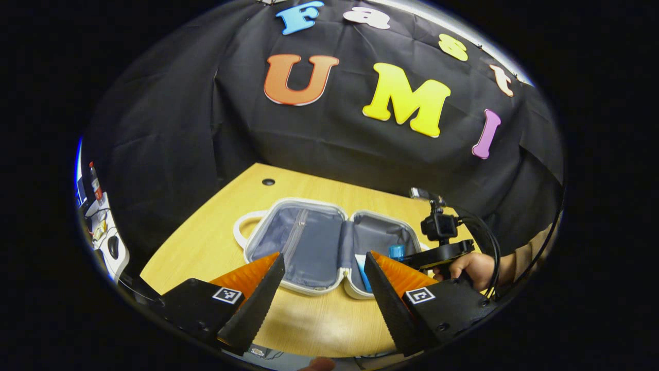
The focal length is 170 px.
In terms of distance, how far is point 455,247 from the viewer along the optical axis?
0.609 ft

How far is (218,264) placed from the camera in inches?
11.18

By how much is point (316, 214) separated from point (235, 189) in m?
0.34

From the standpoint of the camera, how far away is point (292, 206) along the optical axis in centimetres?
44.9

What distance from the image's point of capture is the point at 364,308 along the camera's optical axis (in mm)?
263

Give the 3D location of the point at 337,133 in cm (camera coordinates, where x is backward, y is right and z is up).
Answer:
(-61.9, 3.9, 25.2)

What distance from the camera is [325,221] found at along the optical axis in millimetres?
415

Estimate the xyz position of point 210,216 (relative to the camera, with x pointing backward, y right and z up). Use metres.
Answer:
(-0.399, -0.352, -0.094)

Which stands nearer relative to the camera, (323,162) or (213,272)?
(213,272)

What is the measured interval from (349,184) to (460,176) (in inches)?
22.56

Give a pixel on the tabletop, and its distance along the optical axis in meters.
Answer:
(221, 226), 0.382 meters

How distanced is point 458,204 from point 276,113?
1.06 meters

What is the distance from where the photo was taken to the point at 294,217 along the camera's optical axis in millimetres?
418

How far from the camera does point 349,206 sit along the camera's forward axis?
1.963ft

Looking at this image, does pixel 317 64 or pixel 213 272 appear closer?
pixel 213 272

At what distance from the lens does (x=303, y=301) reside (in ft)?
0.86

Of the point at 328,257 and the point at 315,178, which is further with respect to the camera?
the point at 315,178

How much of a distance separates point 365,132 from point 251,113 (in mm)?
500
